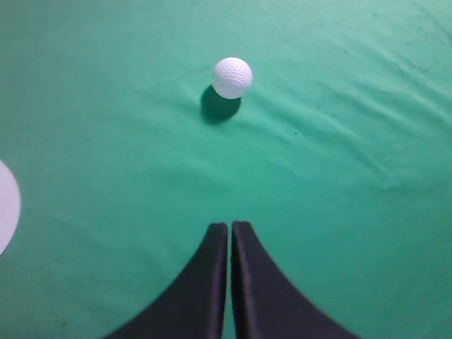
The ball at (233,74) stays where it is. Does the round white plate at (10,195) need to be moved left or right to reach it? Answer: Right.
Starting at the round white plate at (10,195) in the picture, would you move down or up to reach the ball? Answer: Up.
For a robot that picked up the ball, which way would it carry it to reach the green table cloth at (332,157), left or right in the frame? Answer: Right.
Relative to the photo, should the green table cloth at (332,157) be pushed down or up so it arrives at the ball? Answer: Up.
